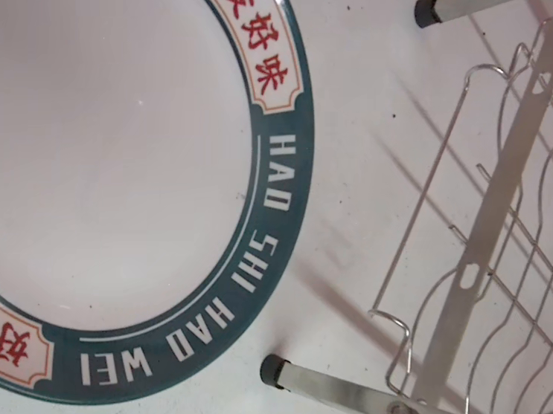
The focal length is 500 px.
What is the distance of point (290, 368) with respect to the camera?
26.1 cm

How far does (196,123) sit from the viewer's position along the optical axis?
0.231 meters

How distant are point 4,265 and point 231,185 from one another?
0.112m

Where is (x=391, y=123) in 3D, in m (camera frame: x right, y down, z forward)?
(0.065, -0.046, 0.341)

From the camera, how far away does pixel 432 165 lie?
37.3 centimetres

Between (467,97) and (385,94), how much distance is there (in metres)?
0.090

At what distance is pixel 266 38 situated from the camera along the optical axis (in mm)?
245

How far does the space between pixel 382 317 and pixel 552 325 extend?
246mm

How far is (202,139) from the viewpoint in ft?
0.763

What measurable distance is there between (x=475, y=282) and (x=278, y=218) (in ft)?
0.291

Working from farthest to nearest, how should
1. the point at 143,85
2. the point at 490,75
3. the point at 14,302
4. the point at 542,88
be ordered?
1. the point at 490,75
2. the point at 542,88
3. the point at 143,85
4. the point at 14,302

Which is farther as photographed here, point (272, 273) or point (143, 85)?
point (272, 273)

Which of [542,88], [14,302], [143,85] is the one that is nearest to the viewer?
[14,302]

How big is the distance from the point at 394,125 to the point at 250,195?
0.132 meters

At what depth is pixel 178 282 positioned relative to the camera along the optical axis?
223 mm

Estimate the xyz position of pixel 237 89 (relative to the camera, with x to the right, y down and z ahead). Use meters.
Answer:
(-0.020, -0.051, 0.244)

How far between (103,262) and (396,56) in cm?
22.4

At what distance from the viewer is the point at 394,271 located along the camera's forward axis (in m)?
0.350

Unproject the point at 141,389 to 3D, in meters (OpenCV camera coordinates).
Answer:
(-0.055, 0.070, 0.193)

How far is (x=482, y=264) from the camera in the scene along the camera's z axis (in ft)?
0.811

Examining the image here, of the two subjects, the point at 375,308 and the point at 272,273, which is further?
the point at 375,308

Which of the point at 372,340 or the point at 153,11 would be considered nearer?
the point at 153,11

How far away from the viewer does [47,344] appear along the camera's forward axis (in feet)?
0.570
